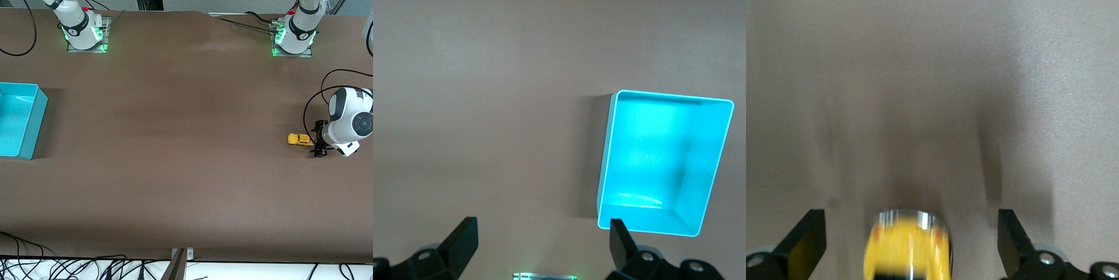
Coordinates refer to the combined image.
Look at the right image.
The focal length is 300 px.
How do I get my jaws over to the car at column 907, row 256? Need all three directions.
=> Left by 0.0 cm, down by 0.4 cm, back by 3.2 cm
